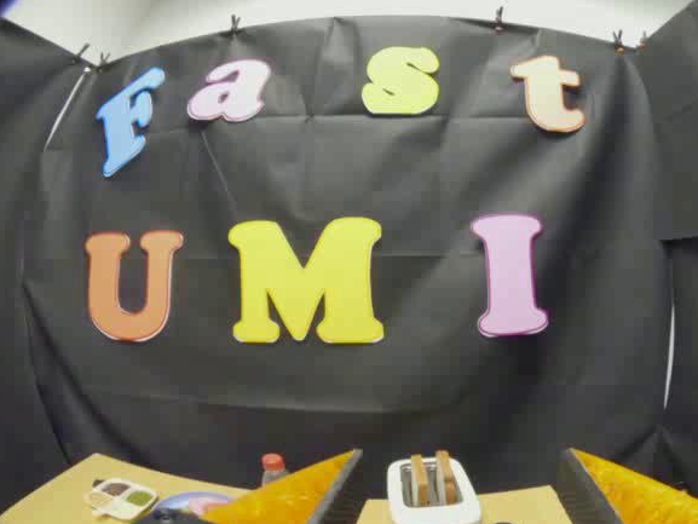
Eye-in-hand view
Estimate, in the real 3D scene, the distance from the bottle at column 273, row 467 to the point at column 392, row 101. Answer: 95.9 cm.
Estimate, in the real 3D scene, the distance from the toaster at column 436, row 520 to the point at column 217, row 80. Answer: 127.2 cm.
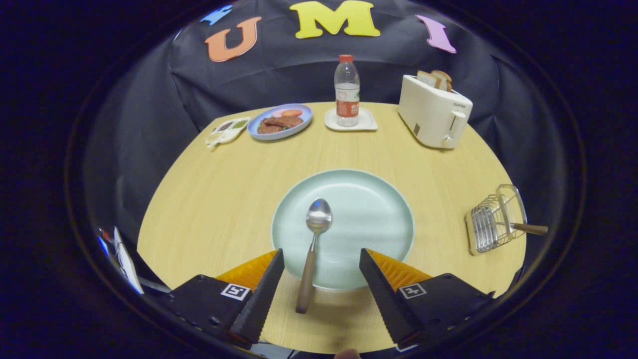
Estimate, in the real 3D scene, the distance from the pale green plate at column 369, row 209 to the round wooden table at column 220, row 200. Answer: 28.3 cm.
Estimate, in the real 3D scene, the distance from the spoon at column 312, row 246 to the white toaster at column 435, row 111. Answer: 37.5 cm.
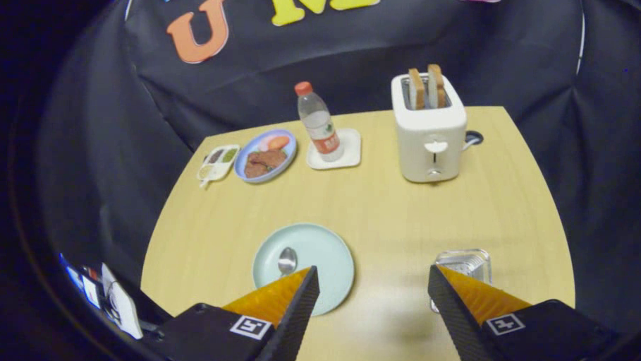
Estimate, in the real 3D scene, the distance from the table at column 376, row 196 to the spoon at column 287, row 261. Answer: 23.6 cm.
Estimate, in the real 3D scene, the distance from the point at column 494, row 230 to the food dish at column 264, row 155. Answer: 59.0 cm.
